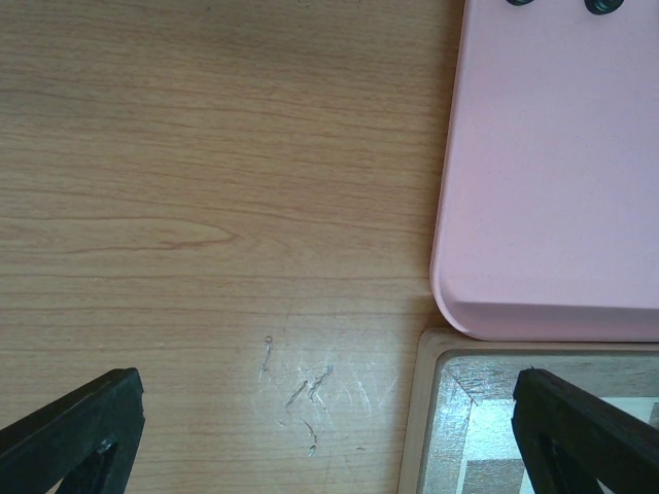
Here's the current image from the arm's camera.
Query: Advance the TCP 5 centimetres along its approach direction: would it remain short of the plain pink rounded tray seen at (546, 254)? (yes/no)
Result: yes
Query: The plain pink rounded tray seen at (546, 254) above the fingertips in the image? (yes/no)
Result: yes
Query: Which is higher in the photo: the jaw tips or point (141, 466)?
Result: the jaw tips
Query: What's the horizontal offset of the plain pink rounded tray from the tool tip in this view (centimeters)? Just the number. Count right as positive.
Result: 10.4
